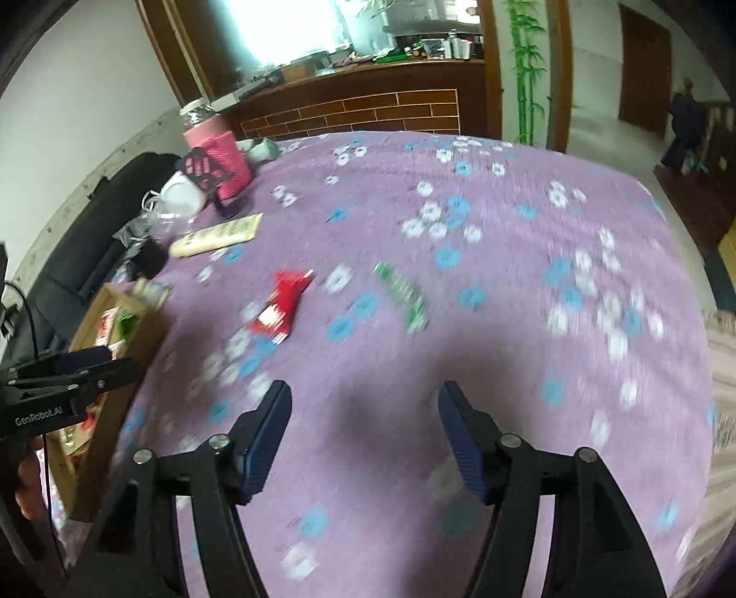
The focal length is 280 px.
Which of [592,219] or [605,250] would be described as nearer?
[605,250]

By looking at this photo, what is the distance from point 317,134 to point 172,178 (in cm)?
76.4

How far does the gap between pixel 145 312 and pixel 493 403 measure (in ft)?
1.08

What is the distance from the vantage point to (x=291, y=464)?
0.17m

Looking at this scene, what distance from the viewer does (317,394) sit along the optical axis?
0.20m

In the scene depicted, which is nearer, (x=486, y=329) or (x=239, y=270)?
(x=486, y=329)

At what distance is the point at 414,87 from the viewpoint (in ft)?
2.33

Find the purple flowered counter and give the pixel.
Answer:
(506,346)

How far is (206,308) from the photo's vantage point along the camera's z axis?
10.69 inches

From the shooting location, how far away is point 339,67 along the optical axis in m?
0.79

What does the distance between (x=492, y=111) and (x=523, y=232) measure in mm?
803

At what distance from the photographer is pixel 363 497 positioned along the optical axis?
14.8 cm

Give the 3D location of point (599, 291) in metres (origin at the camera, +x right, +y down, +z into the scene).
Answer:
(0.201, -0.016, 0.181)

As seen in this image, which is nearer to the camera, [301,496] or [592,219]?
[301,496]

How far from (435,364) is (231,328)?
0.19m

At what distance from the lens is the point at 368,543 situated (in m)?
0.13

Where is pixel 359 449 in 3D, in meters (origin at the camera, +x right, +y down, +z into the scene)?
(-0.004, 0.089, 0.167)

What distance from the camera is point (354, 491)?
0.15 meters
